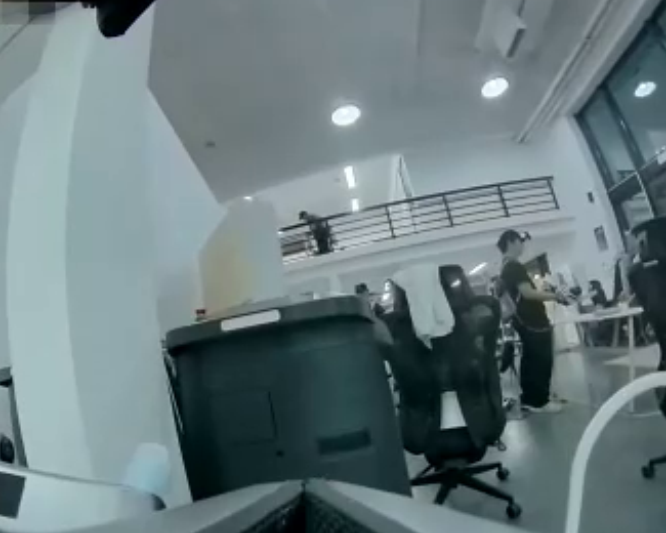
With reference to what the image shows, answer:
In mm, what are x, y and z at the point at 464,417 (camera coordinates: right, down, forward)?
(544, 590, 1110)

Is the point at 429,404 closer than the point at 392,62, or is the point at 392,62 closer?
the point at 429,404

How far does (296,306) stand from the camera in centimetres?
61.2

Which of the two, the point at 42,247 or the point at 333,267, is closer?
the point at 42,247

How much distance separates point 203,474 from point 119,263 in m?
0.52

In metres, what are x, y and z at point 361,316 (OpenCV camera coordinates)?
(0.065, 0.111, 0.685)

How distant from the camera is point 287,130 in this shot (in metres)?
5.81

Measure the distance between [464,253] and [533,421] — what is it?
13.892ft

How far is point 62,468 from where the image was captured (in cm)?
33.1

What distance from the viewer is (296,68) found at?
4.63 meters

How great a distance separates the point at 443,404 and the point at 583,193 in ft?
19.83

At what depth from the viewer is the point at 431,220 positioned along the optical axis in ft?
20.19

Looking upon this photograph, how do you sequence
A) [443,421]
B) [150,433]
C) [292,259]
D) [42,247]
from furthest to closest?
1. [292,259]
2. [443,421]
3. [150,433]
4. [42,247]

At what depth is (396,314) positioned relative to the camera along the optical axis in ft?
4.12

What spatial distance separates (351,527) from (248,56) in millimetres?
5469

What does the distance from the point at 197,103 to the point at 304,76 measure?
1.83m

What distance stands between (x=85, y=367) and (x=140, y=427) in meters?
0.16

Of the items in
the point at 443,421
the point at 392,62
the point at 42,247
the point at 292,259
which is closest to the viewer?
the point at 42,247

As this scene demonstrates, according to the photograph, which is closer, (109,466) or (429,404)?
(109,466)

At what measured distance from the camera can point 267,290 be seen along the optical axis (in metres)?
1.72

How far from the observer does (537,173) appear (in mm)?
5991

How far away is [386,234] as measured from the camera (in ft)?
20.67

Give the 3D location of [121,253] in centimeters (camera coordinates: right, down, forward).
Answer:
(-42.5, -4.1, 55.3)
